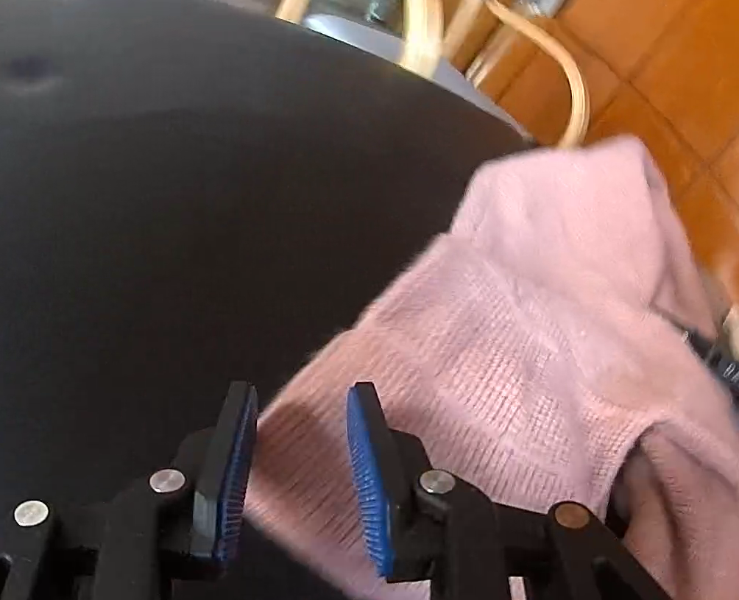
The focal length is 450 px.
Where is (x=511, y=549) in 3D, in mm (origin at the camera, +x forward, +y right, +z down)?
(75, 29, 47)

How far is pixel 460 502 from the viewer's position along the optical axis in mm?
80

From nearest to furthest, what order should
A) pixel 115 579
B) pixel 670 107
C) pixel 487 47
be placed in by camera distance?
pixel 115 579 → pixel 670 107 → pixel 487 47

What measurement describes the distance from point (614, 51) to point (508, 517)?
1.551 meters

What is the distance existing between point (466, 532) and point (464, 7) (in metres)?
1.089

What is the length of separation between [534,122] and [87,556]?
5.461ft

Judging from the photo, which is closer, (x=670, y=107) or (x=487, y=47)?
(x=670, y=107)

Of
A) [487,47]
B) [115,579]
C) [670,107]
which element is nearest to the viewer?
[115,579]

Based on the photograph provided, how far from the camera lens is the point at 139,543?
0.200 ft

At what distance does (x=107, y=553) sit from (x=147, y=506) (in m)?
0.014

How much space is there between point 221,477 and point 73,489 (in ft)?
0.255

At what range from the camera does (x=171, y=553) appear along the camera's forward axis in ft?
0.214

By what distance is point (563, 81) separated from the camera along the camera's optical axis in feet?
4.344

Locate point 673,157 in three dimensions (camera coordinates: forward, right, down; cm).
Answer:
(104.6, 89.1, -38.2)

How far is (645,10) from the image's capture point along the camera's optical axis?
40.15 inches

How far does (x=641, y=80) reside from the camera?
1.086m

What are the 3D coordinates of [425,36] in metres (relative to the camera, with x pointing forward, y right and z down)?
(0.463, 0.075, -0.302)

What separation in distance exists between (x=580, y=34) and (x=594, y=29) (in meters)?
0.060

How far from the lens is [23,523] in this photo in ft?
0.189

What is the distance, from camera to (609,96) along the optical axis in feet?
3.903

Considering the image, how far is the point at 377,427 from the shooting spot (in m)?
0.110
